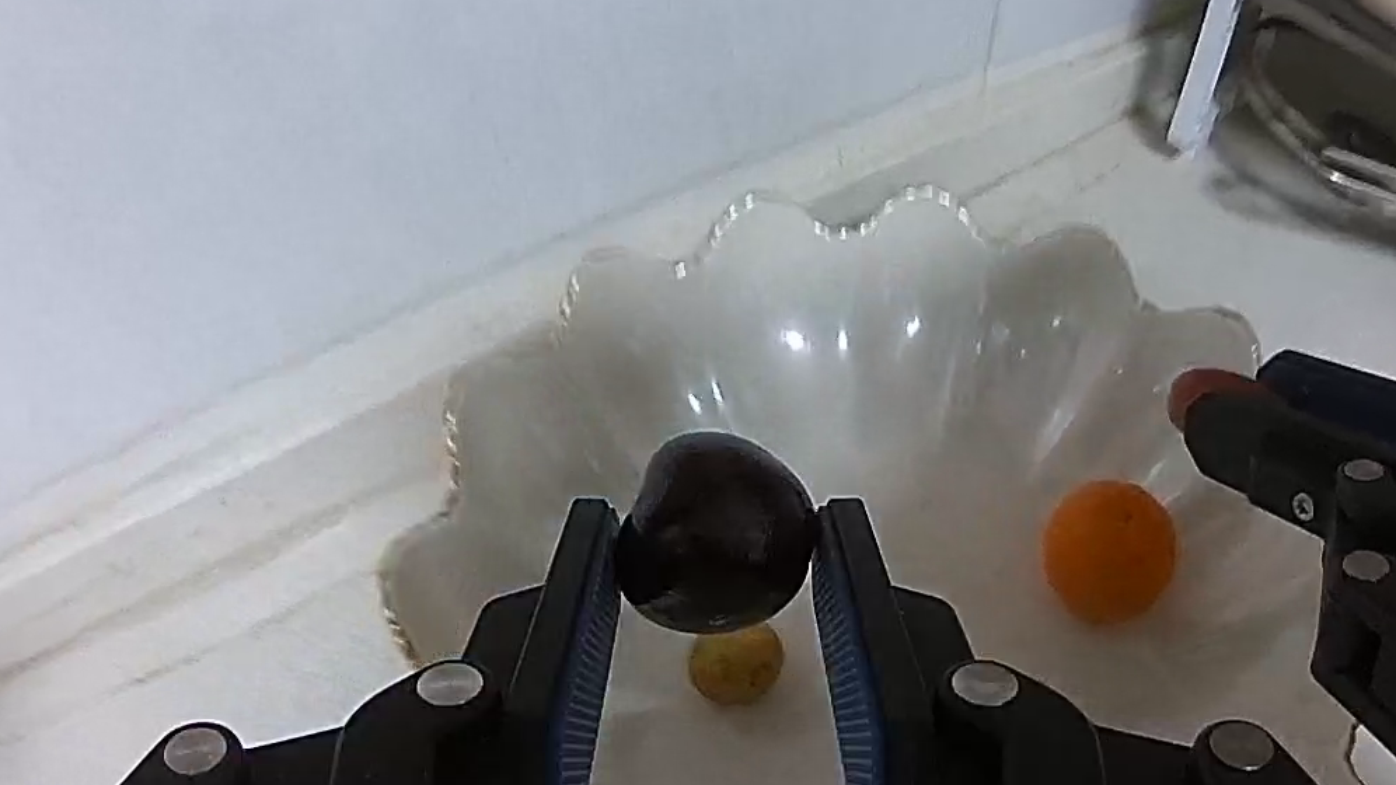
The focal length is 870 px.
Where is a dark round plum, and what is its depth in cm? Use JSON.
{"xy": [716, 554], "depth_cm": 11.0}
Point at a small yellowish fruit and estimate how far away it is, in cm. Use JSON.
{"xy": [732, 665], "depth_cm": 22.6}
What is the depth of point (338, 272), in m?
0.256
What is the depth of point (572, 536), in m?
0.109
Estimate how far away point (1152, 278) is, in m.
0.378
